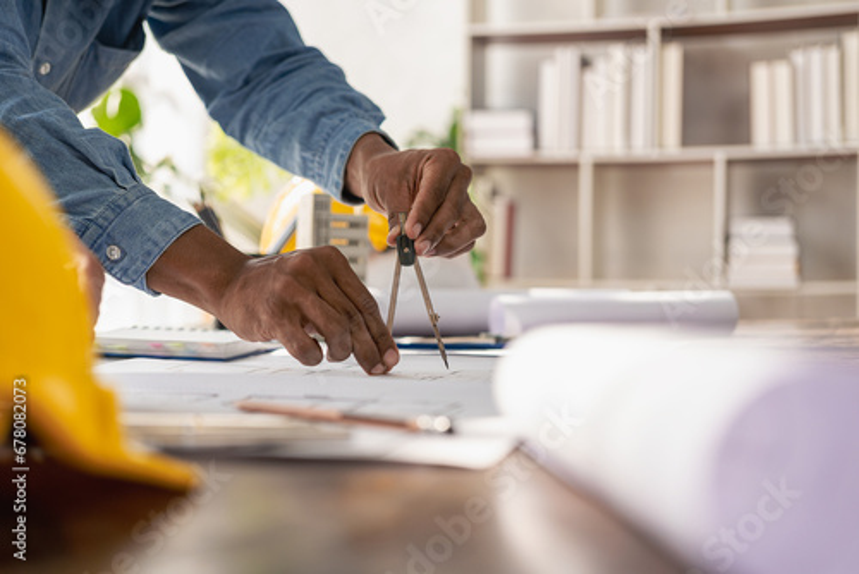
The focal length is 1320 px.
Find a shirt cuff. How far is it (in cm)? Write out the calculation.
Location: (133, 234)
Edge pixels: (95, 253), (182, 210)
Apparent size = sqrt((182 - 95)^2 + (253 - 210)^2) = 97 px
Actual size: about 8.7 cm
Distance = focal length * actual size / apparent size = 1320 * 8.7 / 97 = 118.4 cm
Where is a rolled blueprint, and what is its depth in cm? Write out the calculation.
Location: (614, 310)
Edge pixels: (490, 310), (737, 308)
Apparent size = sqrt((737 - 490)^2 + (310 - 308)^2) = 247 px
Actual size: about 31.1 cm
Distance = focal length * actual size / apparent size = 1320 * 31.1 / 247 = 166.2 cm
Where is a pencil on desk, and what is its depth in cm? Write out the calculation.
Location: (353, 418)
Edge pixels: (236, 406), (452, 428)
Apparent size = sqrt((452 - 236)^2 + (428 - 406)^2) = 217 px
Actual size: about 15.7 cm
Distance = focal length * actual size / apparent size = 1320 * 15.7 / 217 = 95.5 cm
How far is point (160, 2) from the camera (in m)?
1.785
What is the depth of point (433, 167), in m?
1.482
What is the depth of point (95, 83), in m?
1.846
